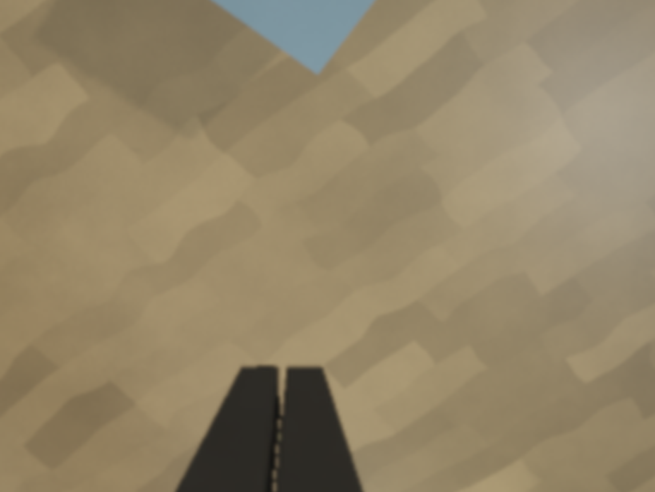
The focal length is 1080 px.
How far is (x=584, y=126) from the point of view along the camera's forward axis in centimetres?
31.9

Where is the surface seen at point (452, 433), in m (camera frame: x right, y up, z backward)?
(0.044, -0.066, -0.378)

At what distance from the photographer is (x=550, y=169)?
326mm

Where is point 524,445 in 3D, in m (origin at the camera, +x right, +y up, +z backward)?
(0.070, -0.071, -0.380)

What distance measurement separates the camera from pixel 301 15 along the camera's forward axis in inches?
9.99

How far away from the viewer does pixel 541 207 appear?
33.3 centimetres

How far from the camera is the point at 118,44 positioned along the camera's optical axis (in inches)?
12.22

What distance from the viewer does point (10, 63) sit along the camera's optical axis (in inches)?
12.37

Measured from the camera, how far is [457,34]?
307mm

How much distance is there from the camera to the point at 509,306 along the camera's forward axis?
35.1 centimetres

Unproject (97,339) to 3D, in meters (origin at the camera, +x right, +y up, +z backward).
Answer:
(-0.076, -0.031, -0.360)

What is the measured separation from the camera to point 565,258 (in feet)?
1.121
